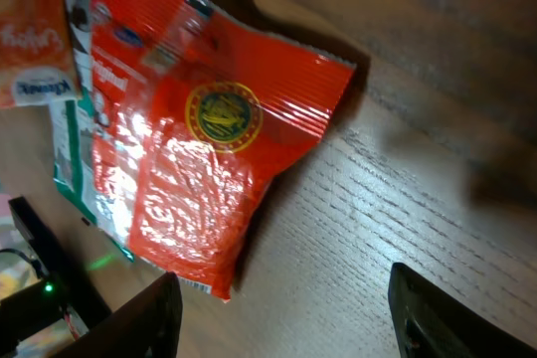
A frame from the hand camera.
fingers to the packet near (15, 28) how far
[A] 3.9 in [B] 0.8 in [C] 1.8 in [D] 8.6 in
D
